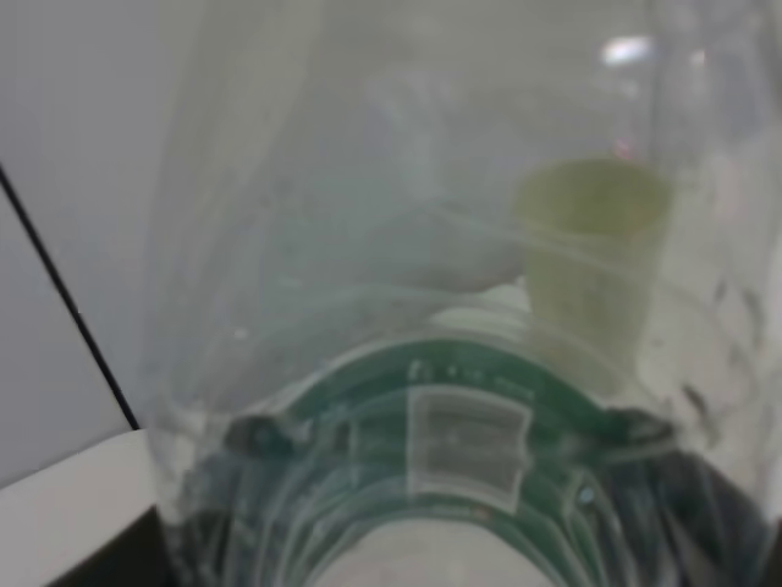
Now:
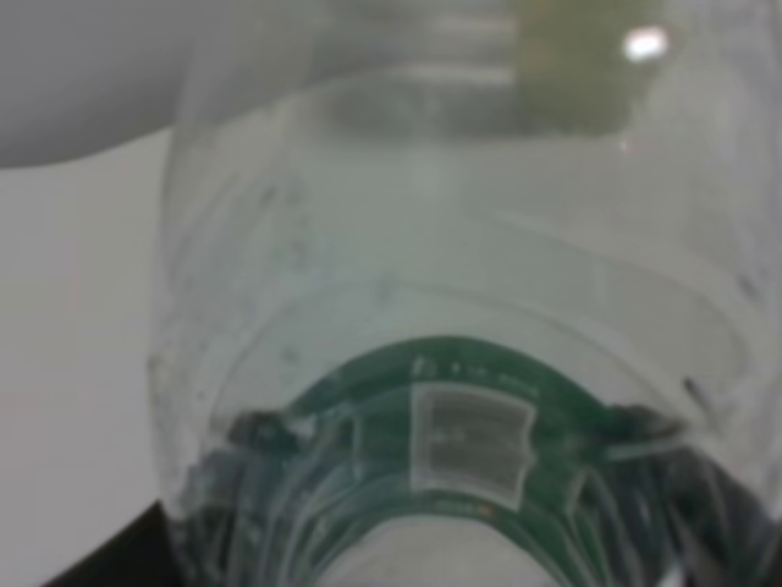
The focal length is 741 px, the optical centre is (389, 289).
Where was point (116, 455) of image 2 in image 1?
out of view
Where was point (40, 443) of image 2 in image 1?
out of view
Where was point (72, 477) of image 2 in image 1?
out of view
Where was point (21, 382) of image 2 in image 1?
out of view
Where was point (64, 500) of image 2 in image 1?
out of view
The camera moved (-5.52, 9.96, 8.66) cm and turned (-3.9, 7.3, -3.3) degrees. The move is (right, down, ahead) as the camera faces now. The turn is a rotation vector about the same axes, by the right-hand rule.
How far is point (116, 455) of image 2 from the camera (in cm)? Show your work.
Same point in image 1: out of view, so can't triangulate
Estimated depth ~ 29.6 cm
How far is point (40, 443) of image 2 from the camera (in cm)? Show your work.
Same point in image 1: out of view, so can't triangulate
Estimated depth ~ 29.5 cm
